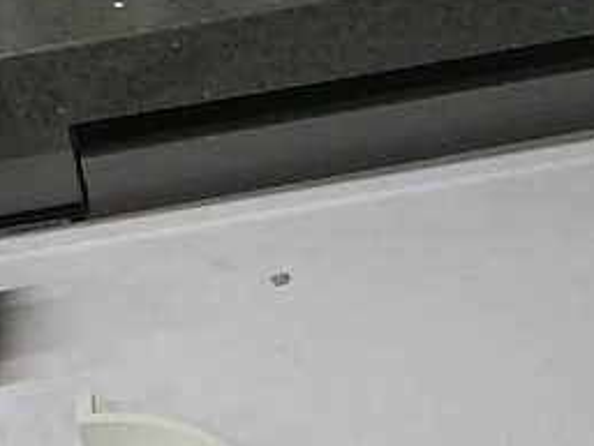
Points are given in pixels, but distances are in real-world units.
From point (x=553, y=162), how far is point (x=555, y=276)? ~0.106 meters
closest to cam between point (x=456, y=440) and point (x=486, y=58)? point (x=456, y=440)
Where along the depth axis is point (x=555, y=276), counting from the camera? ~0.484 meters
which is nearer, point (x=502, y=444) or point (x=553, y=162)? point (x=502, y=444)
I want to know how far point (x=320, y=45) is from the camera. ~0.531 meters
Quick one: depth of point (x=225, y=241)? ~0.541 meters
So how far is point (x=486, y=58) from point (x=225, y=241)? ~0.160 meters
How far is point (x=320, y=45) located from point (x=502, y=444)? ~0.216 meters
